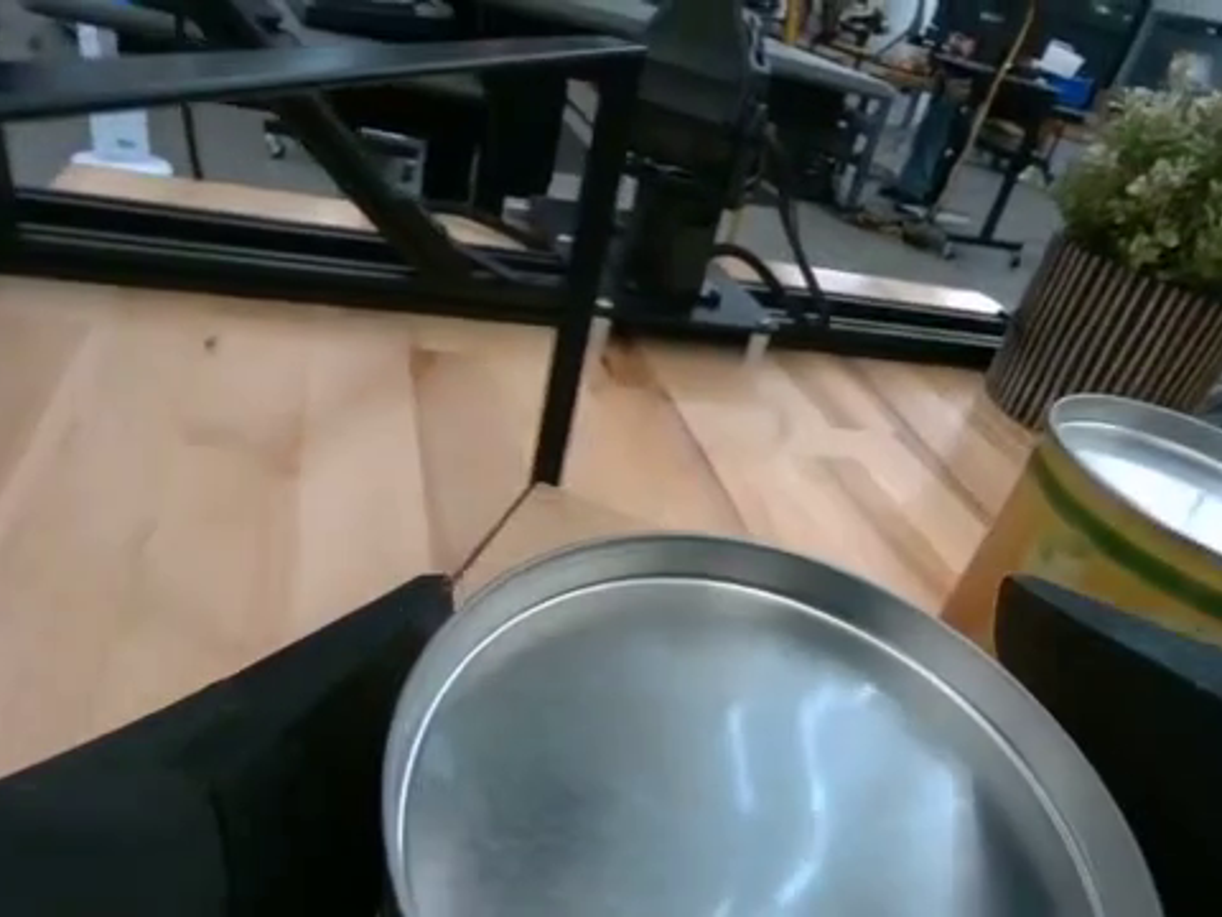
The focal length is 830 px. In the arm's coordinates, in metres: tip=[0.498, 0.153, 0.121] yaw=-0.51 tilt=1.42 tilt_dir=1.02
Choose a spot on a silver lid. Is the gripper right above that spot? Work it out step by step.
Silver lid: at (734, 739)
Going straight down, the gripper lands at: (740, 602)
Error right in the image ≈ -0.002 m
Error up in the image ≈ -0.022 m
Image right, in the arm's axes = (cos(yaw), sin(yaw)) = (cos(-0.51), sin(-0.51)) = (0.873, -0.488)
Image up, in the arm's axes = (-sin(yaw), cos(yaw)) = (0.488, 0.873)
Move = error right * image right + error up * image up = -0.002 * (0.873, -0.488) + (-0.022) * (0.488, 0.873) = (-0.012, -0.018) m
Goal = tip + move = (0.498, 0.153) + (-0.012, -0.018) = (0.486, 0.135) m
Distance to move = sqrt((-0.012)^2 + (-0.018)^2) = 0.022 m
Lined up (within 0.02 m)? 0.022 >= 0.02, so no
